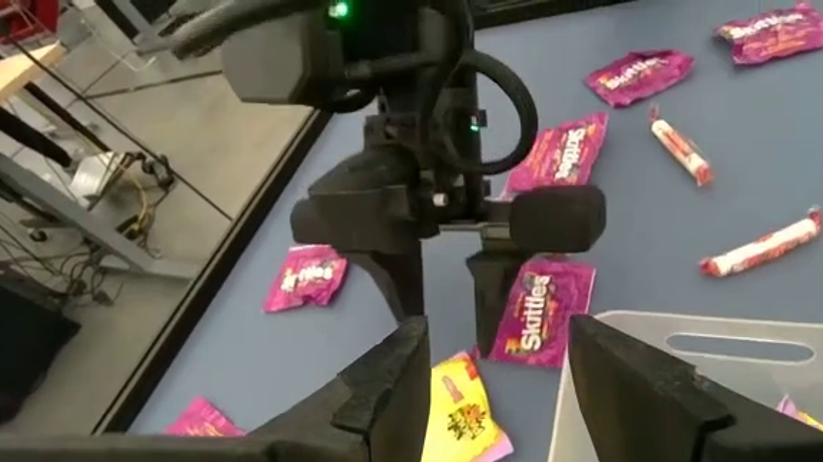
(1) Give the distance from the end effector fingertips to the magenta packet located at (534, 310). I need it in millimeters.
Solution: 215 millimeters
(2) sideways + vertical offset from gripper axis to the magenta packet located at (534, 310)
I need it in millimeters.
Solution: 43 millimeters to the right / 85 millimeters down
